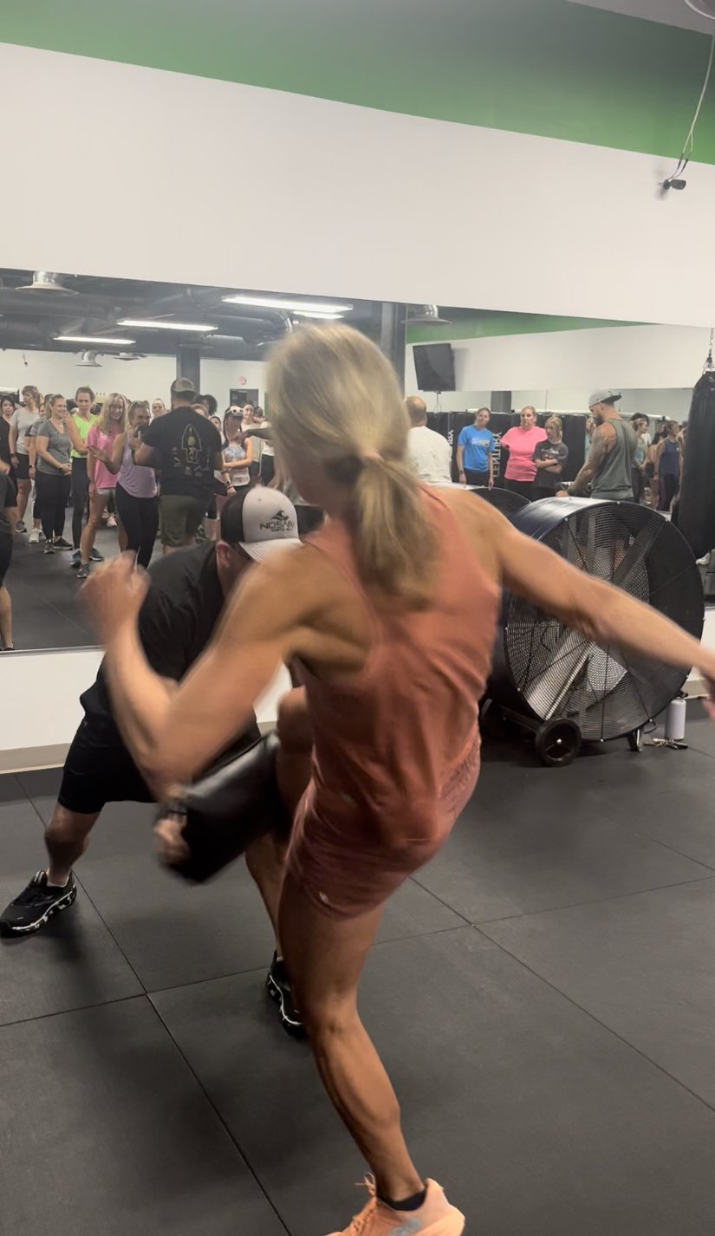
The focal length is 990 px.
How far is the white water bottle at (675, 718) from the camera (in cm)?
459.8
